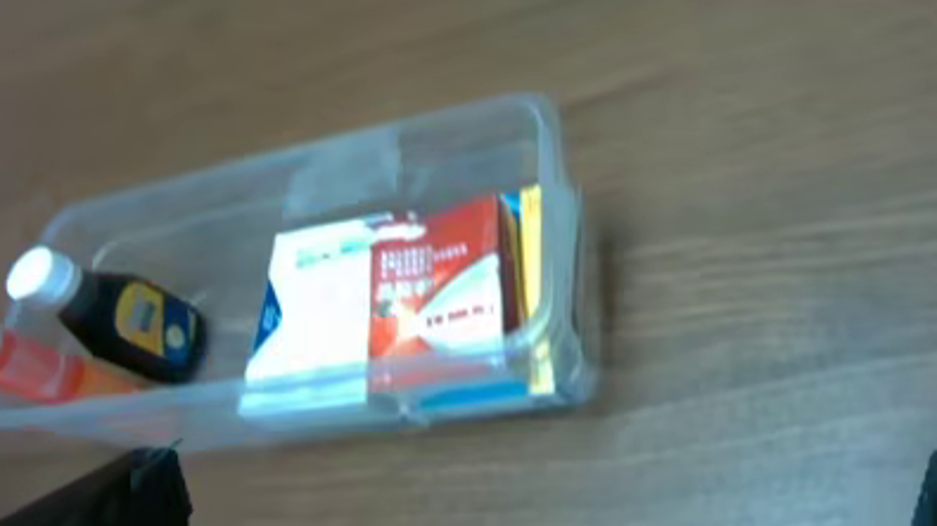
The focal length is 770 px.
Operator: Moving forward 0.16 meters along where it's aimed, does the hand stay short of the container located at [181, 233]? (Y/N)
Robot: Y
Operator: L/R offset to the container located at [181, 233] from the tips?
Robot: left by 0.219 meters
